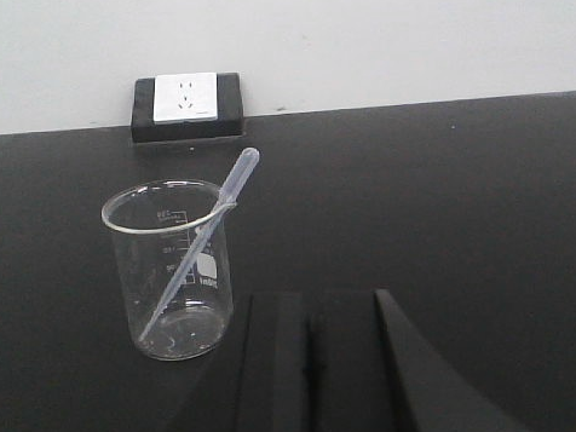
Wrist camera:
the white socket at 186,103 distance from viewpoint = 817mm
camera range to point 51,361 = 400mm
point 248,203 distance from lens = 604mm
